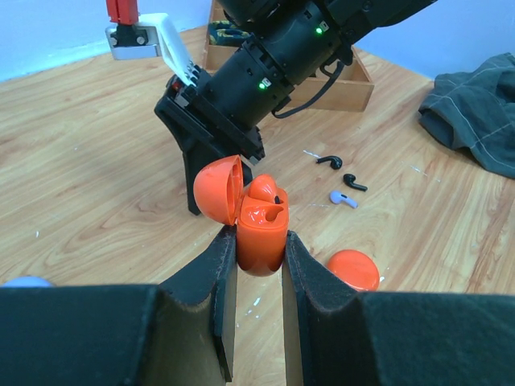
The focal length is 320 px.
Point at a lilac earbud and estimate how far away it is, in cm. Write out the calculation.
Location: (336, 197)
Edge pixels: (330, 194), (356, 207)
Size in the image = √((356 − 330)² + (207 − 194)²) = 29 px
Physical size ≈ 3.3 cm
Distance = focal length × physical size / size in the image = 320 × 3.3 / 29 = 36.4 cm
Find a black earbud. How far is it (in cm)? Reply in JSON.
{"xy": [349, 178], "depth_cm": 38.7}
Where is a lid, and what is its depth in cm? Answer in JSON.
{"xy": [219, 182], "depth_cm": 12.1}
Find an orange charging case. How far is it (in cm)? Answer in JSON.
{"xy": [251, 208], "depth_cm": 12.6}
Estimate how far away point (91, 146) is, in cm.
38.7
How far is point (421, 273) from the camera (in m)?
0.315
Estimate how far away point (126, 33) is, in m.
0.228
